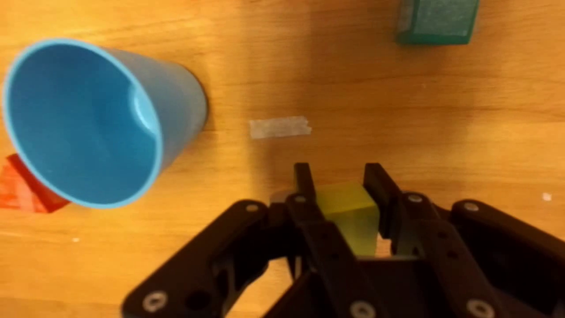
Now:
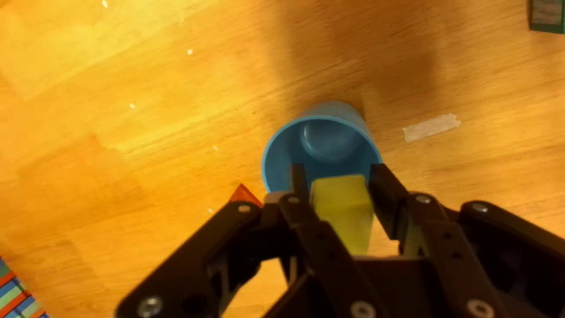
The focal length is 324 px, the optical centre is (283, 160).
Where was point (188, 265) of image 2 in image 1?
on the gripper
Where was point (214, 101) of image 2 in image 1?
[31, 24]
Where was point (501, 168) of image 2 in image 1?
hidden
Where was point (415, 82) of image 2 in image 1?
[270, 68]
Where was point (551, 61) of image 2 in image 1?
[410, 84]
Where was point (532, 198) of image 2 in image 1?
hidden
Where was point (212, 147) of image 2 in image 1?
hidden
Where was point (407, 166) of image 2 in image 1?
[247, 167]
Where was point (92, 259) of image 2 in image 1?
out of view
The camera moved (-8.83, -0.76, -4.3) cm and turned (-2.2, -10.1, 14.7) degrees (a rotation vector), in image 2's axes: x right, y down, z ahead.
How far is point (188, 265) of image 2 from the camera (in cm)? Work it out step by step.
In image 1: it moves with the camera, so can't triangulate
Estimated depth ≈ 9.0 cm
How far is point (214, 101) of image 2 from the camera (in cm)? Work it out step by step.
In image 1: (31, 24)
Lens distortion: small
Corrected for the turn = (31, 24) rotated by (2.2, 10.1, -14.7) degrees = (86, 81)
Disparity in x = 86 - 214 = -128 px
Pixels from centre = 86 - 283 = -197 px
Depth = (focal length * move right - pixels from centre * move ahead) / disparity = (324 * (-8.83) - (-197) * (-4.3)) / (-128) = (-2860.92 - 847.1) / (-128) = -3708.02 / (-128) = 29.0 cm
